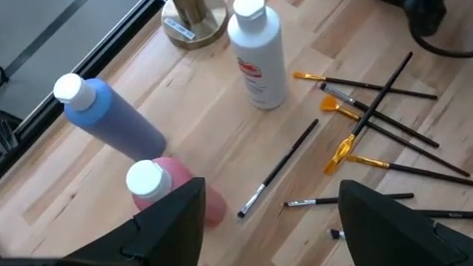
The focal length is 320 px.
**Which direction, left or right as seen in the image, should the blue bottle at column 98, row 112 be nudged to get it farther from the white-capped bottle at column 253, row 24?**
left

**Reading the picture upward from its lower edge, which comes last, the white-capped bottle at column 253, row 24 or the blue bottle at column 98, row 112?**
the white-capped bottle

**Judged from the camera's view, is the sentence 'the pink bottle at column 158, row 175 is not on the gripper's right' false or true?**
true

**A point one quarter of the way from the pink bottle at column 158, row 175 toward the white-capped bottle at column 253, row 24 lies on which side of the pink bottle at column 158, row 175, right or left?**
right

